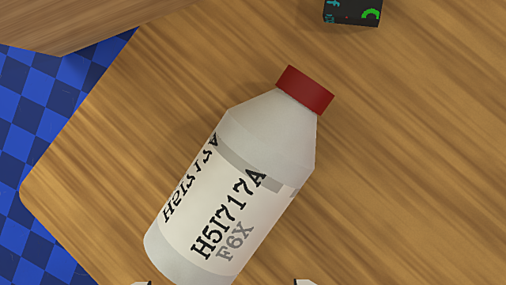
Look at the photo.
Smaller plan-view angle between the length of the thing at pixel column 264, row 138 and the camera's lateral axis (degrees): 55 deg
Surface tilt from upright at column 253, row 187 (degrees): 69 deg
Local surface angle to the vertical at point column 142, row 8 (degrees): 0 deg
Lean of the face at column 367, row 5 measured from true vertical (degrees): 90 deg
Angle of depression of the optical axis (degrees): 77 deg
